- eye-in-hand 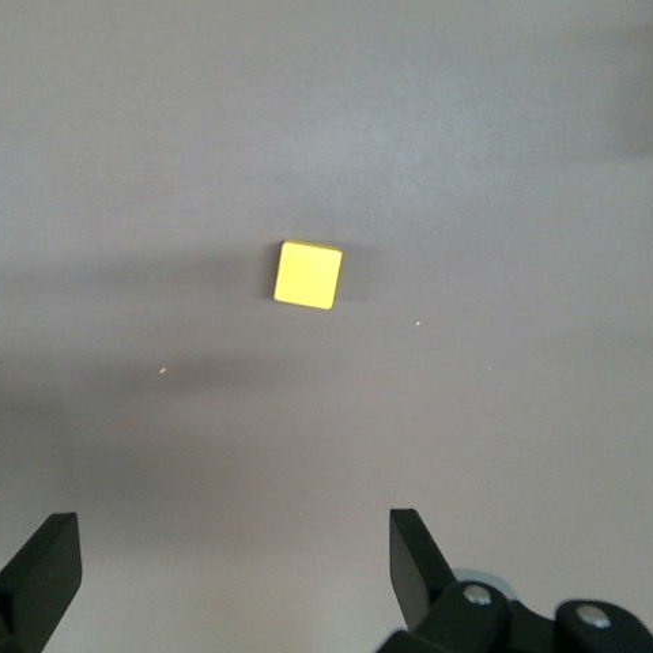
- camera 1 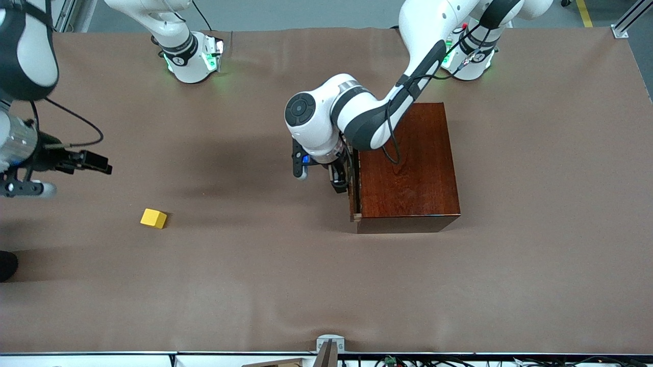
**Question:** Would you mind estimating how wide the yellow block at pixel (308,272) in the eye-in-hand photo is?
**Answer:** 5.3 centimetres

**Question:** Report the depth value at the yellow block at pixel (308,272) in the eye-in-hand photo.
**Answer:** 44.3 centimetres

